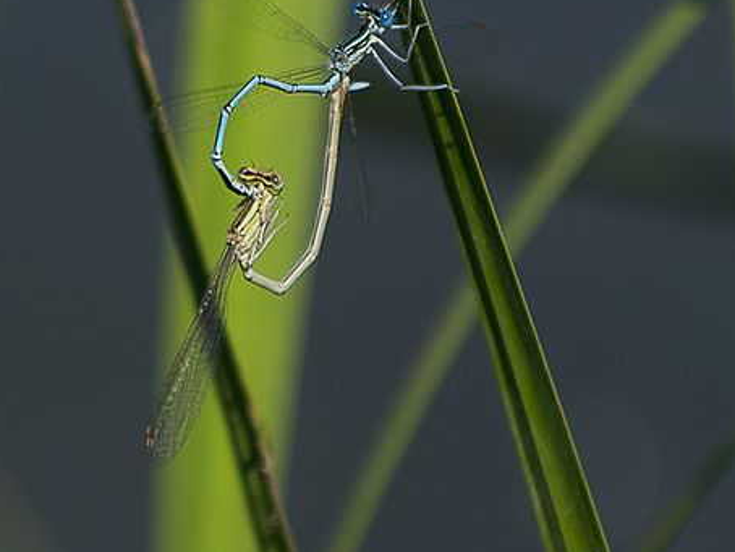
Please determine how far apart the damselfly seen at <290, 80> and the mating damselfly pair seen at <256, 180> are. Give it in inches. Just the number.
0.5

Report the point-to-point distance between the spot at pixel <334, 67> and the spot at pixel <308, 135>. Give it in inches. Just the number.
0.8

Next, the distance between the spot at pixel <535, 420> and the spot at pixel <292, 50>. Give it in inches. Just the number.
3.0

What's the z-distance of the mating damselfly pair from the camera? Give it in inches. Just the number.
7.2

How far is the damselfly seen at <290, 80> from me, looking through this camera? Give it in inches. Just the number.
7.5

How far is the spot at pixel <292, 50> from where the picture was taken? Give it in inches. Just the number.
7.6

